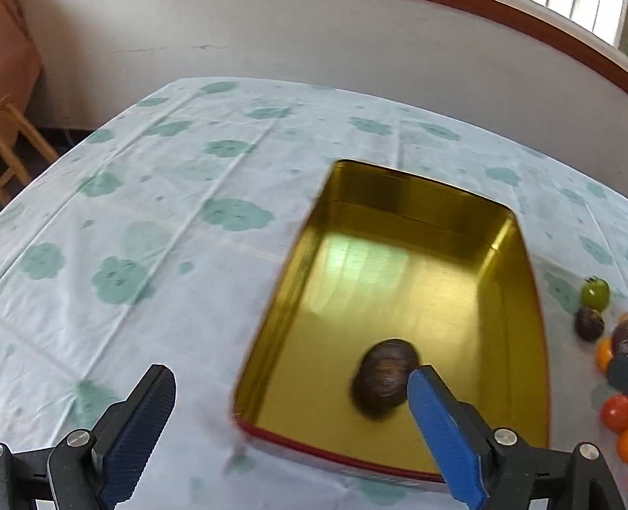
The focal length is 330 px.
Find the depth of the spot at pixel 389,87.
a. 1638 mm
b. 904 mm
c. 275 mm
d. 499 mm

b.

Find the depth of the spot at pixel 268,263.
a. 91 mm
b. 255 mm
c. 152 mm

b.

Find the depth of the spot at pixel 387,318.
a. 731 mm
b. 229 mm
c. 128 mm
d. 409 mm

b.

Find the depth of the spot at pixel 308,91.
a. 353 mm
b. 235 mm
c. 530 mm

c.

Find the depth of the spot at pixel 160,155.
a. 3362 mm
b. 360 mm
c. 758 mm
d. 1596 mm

b.

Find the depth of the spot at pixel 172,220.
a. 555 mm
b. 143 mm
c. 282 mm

c.

